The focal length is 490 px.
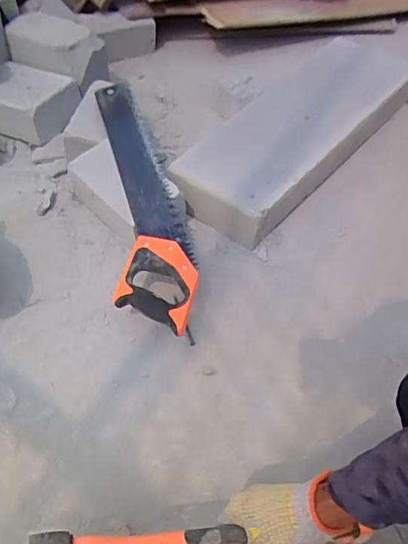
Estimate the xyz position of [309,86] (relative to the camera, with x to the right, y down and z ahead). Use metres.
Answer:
(0.200, -0.351, 1.045)

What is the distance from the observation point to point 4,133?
107.5 cm

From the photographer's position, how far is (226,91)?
1070 mm

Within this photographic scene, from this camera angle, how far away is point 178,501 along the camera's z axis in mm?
596

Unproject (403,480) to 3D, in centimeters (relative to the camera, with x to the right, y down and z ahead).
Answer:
(16.3, 17.2, 40.2)

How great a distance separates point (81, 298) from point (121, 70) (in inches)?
26.92

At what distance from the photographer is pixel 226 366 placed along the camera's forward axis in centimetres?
71.9

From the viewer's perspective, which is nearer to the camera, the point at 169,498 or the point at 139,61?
the point at 169,498

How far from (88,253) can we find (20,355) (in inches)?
8.76

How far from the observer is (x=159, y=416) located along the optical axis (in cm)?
66.6

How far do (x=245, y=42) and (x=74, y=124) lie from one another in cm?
48.8

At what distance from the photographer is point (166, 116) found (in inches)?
43.69

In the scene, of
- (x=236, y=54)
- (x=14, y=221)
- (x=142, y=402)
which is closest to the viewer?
(x=142, y=402)

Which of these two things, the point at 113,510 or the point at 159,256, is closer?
the point at 113,510

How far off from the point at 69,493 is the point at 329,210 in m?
0.647

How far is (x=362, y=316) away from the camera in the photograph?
79.9 cm

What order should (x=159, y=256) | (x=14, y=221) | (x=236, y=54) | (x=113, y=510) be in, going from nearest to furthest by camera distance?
(x=113, y=510), (x=159, y=256), (x=14, y=221), (x=236, y=54)

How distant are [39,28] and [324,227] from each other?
0.733 m

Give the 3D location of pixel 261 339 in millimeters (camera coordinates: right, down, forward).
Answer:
(86, 104, 752)

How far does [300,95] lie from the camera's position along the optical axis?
102.7 cm

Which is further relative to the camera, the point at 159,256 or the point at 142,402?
the point at 159,256

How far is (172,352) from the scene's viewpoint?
0.734 m

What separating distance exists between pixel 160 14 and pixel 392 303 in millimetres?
869
